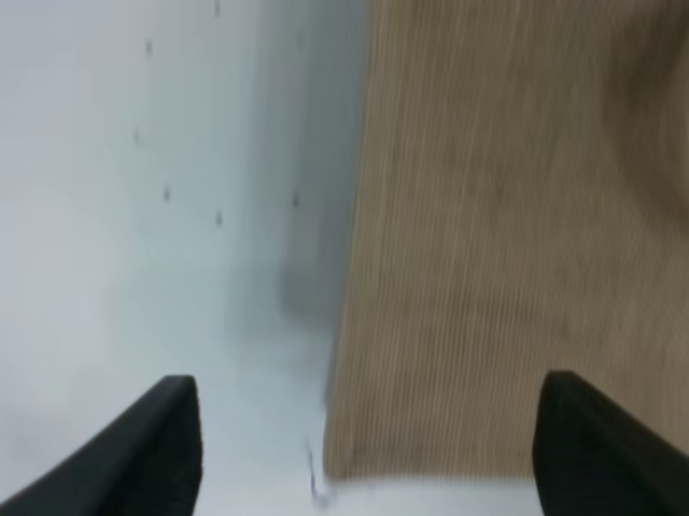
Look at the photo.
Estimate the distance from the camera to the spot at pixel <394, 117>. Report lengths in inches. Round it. 9
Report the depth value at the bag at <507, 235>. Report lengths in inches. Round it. 10
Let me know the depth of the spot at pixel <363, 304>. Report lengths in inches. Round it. 9
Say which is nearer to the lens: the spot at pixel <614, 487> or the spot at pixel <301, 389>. spot at pixel <614, 487>
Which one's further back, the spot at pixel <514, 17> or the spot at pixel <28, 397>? spot at pixel <28, 397>
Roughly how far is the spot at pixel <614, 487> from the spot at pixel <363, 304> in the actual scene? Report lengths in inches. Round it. 6
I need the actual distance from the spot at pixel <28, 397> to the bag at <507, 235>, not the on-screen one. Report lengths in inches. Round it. 9
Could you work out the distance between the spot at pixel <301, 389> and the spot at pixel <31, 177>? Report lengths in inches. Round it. 6
